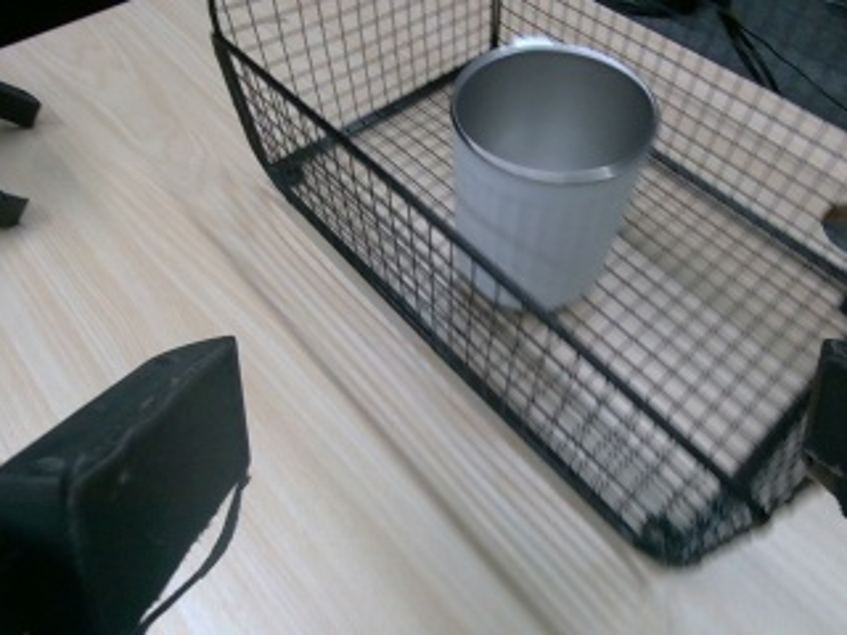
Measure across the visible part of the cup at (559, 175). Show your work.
Actual size ~ 7.7 cm
Edges: (456, 134), (628, 203)
Apparent size = sqrt((628 - 456)**2 + (203 - 134)**2) = 185 px
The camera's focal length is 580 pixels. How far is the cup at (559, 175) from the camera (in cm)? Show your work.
Depth = focal length * actual size / apparent size = 580 * 7.7 / 185 = 24.1 cm
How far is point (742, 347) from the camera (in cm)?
30.2
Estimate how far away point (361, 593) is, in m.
0.238
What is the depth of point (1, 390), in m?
0.286
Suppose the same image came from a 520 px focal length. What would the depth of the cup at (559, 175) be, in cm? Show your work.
Depth = focal length * actual size / apparent size = 520 * 7.7 / 185 = 21.6 cm
